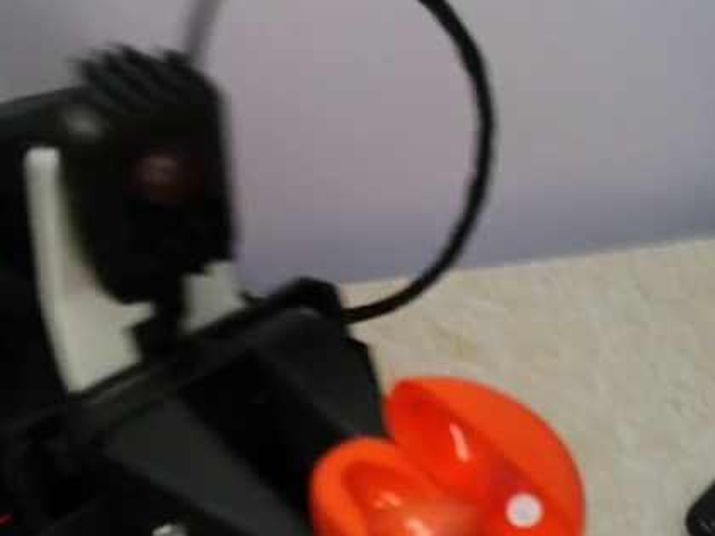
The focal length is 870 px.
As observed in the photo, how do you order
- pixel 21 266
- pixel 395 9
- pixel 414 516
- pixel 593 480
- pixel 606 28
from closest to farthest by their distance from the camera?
pixel 414 516
pixel 21 266
pixel 593 480
pixel 395 9
pixel 606 28

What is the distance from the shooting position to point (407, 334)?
2.355ft

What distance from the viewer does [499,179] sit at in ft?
2.65

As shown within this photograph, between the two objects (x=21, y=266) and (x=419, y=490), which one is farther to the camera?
(x=21, y=266)

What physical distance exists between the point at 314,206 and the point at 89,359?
1.840 feet

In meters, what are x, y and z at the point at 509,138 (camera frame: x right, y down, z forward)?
(0.139, -0.117, 0.782)

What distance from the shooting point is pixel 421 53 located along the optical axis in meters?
0.70

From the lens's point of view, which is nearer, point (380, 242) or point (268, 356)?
point (268, 356)

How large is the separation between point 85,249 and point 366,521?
0.08m

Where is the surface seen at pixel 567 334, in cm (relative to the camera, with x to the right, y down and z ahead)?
(17.8, 5.7, 73.0)

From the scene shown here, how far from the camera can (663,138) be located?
83.6 cm

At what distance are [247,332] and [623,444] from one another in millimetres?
482

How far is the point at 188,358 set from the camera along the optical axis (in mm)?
216

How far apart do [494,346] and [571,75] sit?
25.3cm

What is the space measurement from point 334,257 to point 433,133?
5.89 inches

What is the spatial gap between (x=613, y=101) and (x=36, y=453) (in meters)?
0.70

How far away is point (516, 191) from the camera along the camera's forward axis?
0.82 m

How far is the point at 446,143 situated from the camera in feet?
2.51

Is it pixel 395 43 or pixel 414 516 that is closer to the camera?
pixel 414 516

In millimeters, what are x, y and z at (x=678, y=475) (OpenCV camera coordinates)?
(233, 152, 610)

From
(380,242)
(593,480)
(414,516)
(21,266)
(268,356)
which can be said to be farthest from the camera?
(380,242)

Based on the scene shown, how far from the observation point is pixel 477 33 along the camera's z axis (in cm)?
70.6

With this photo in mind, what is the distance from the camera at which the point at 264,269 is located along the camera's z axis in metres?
0.79
